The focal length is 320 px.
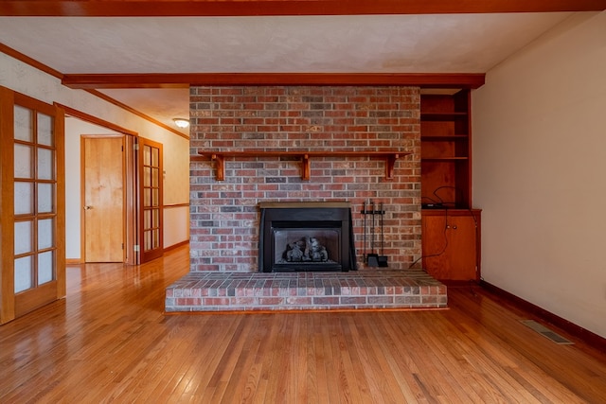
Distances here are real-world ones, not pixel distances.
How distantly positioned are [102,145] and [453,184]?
4.82 meters

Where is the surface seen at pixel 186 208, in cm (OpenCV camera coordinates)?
(-234, 13, 642)

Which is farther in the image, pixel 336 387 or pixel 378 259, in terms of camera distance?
pixel 378 259

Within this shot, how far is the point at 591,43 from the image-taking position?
2109mm

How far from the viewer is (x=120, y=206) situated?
4.65 m

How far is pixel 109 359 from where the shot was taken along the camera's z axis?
195cm

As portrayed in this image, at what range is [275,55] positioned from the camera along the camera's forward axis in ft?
8.91

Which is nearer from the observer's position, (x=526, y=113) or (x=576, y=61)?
(x=576, y=61)

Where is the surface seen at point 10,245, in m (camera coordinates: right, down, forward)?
(-2.31, 0.34, 2.53)

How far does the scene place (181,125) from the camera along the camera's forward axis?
4.87 m

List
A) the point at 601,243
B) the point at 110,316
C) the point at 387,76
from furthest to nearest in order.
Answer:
the point at 387,76, the point at 110,316, the point at 601,243

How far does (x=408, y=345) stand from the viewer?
81.9 inches

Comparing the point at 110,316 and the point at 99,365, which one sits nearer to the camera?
the point at 99,365

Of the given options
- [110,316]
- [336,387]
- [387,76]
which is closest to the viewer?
[336,387]

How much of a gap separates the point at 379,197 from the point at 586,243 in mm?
1646

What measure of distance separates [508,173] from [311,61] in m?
2.07

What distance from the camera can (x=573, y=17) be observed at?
7.25 ft

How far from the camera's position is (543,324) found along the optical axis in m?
2.40

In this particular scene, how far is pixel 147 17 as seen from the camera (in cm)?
216

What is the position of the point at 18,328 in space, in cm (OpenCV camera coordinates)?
(-214, 95, 241)

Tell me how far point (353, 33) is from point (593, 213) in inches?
79.9

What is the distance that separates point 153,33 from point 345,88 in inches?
70.5

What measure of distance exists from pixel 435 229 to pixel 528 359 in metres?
1.65
